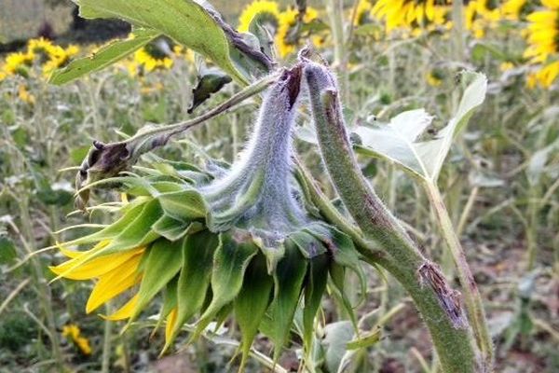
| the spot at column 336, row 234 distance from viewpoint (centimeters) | 59.0 |
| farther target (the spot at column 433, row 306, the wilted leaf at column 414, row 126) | wilted leaf at column 414, row 126 |
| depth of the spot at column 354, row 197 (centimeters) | 58.5 |
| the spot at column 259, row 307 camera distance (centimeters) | 57.6 |
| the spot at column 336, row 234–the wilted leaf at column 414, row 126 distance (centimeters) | 20.5 |
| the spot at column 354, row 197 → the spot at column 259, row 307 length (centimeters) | 7.1 |
